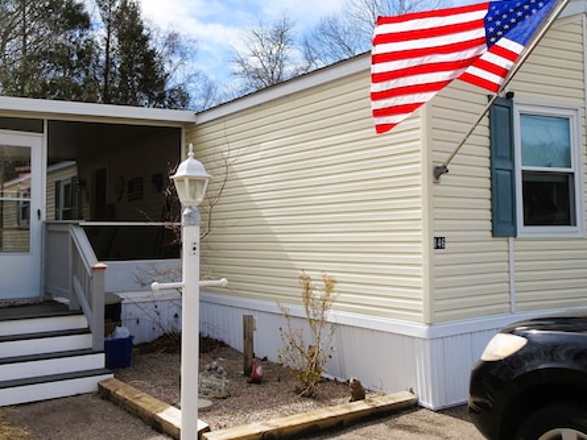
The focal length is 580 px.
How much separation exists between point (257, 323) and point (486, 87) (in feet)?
13.6

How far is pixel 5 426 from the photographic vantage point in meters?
4.77

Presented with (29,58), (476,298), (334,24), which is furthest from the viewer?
(334,24)

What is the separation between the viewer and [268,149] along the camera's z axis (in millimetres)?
7206

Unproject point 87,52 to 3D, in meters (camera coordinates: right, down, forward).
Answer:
(-7.11, -5.82, 19.86)

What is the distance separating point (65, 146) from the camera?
1004cm

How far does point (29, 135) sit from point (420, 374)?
5.75 meters

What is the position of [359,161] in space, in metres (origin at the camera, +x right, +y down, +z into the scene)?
(0.67, -0.60, 5.87)

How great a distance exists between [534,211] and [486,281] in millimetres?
1055

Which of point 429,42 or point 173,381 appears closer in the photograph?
point 429,42

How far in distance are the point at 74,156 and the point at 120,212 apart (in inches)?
73.2

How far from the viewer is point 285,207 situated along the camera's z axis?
6.92 meters

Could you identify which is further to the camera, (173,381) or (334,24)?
(334,24)

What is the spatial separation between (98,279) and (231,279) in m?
2.24

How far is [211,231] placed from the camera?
8.38 metres

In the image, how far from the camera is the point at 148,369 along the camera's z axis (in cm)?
678

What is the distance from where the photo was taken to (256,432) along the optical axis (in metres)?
4.23

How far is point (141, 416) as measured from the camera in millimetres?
4962

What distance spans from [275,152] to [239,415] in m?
3.26

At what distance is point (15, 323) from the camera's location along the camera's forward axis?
599 cm

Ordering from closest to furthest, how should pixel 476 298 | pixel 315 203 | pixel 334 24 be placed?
pixel 476 298
pixel 315 203
pixel 334 24

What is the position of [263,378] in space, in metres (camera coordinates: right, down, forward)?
(-0.32, 1.70, 6.25)

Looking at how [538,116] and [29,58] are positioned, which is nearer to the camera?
[538,116]
